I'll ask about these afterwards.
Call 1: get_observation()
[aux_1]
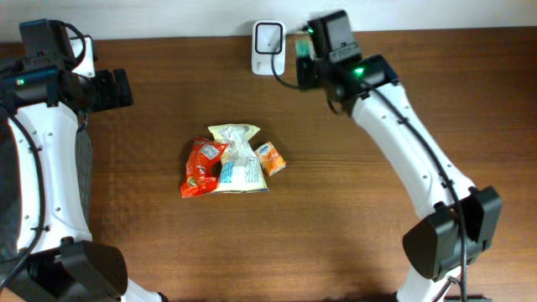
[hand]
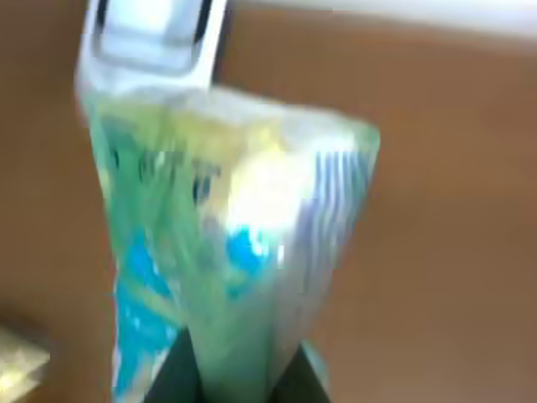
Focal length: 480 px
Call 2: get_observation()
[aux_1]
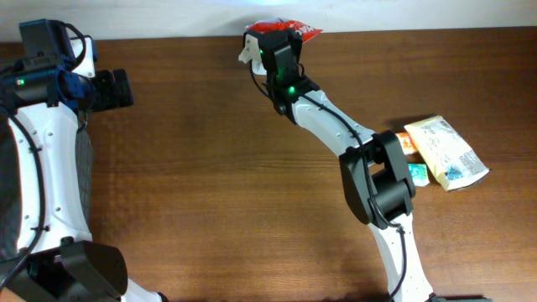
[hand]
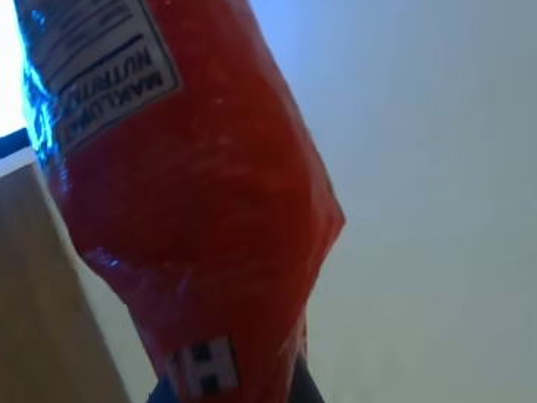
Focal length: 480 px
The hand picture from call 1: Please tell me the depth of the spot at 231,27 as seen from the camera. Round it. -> 0.39m
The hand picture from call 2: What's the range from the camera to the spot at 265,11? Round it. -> 0.20m
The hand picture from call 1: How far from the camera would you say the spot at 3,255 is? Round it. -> 0.33m
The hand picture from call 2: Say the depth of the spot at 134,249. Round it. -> 0.07m
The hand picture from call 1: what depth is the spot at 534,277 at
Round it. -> 0.35m
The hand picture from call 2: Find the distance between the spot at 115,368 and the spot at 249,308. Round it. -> 0.38m
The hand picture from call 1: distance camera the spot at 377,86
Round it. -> 0.38m
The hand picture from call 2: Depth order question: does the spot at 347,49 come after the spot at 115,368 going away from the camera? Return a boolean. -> false
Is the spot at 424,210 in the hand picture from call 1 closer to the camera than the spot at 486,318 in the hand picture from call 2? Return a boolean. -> false
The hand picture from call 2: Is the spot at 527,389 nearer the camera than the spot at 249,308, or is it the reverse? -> the spot at 249,308
